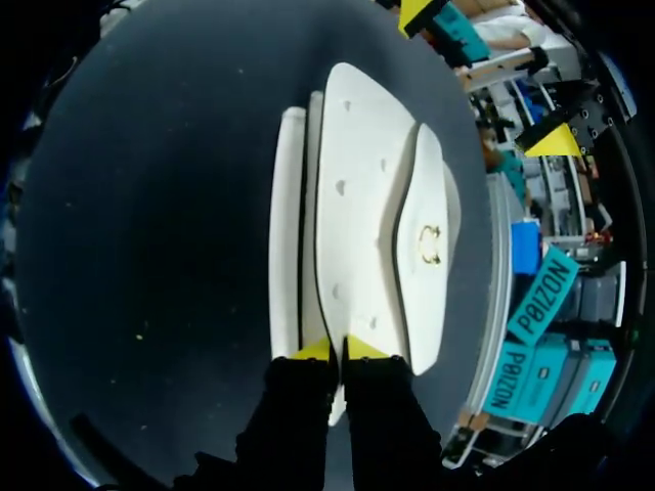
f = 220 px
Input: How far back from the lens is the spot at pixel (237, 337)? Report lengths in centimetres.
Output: About 11.7 cm.
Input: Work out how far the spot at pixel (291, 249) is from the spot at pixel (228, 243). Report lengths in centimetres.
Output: About 4.0 cm.
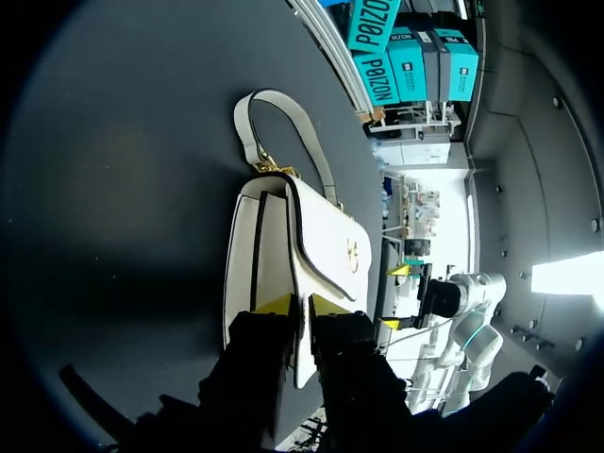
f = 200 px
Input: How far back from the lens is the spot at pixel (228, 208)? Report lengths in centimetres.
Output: About 13.1 cm.
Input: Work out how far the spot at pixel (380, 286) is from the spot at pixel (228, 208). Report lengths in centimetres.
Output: About 110.6 cm.
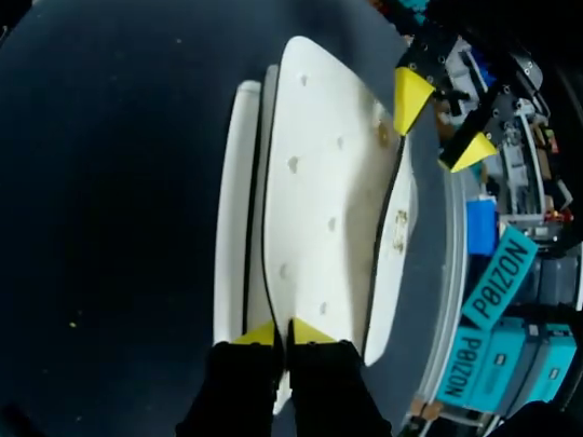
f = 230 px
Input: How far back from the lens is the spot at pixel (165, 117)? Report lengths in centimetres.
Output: About 11.2 cm.
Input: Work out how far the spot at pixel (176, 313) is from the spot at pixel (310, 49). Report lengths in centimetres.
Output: About 17.1 cm.
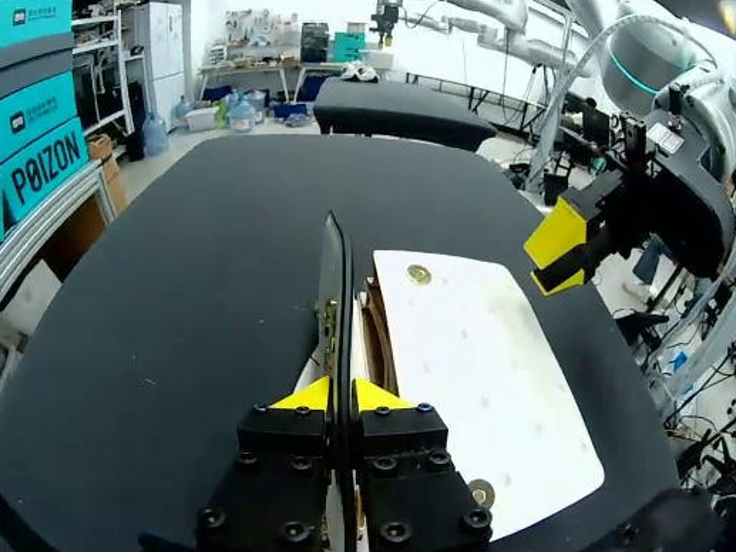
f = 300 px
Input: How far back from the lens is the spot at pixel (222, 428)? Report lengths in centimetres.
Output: About 16.7 cm.
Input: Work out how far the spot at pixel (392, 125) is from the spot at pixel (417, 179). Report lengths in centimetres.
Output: About 60.5 cm.
